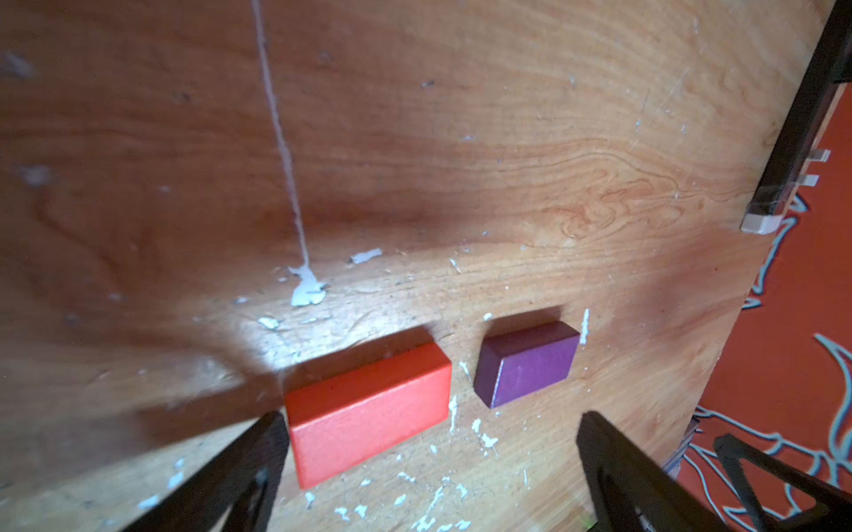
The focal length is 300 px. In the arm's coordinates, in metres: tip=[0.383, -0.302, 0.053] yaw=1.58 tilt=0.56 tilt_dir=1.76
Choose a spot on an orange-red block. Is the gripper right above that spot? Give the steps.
Orange-red block: at (368, 410)
Where the gripper would land: (405, 390)
Error right in the image ≈ -0.014 m
Error up in the image ≈ -0.001 m
Image right, in the arm's axes = (cos(yaw), sin(yaw)) = (cos(1.58), sin(1.58)) = (-0.009, 1.000)
Image up, in the arm's axes = (-sin(yaw), cos(yaw)) = (-1.000, -0.009)
Move = error right × image right + error up × image up = -0.014 × (-0.009, 1.000) + (-0.001) × (-1.000, -0.009) = (0.001, -0.014) m
Goal = tip + move = (0.383, -0.302) + (0.001, -0.014) = (0.384, -0.316) m
Length of the move = √(0.001² + (-0.014)²) = 0.014 m
Lined up (within 0.02 m)? 0.014 < 0.02, so yes
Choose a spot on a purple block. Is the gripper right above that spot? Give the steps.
Purple block: at (528, 364)
Where the gripper would land: (405, 390)
Error right in the image ≈ 0.066 m
Error up in the image ≈ -0.017 m (as if seen from straight overhead; perspective puts the point's pixel above the landing spot)
Image right, in the arm's axes = (cos(yaw), sin(yaw)) = (cos(1.58), sin(1.58)) = (-0.009, 1.000)
Image up, in the arm's axes = (-sin(yaw), cos(yaw)) = (-1.000, -0.009)
Move = error right × image right + error up × image up = 0.066 × (-0.009, 1.000) + (-0.017) × (-1.000, -0.009) = (0.016, 0.066) m
Goal = tip + move = (0.383, -0.302) + (0.016, 0.066) = (0.399, -0.236) m
Length of the move = √(0.016² + 0.066²) = 0.068 m
Lined up (within 0.02 m)? 0.068 ≥ 0.02, so no
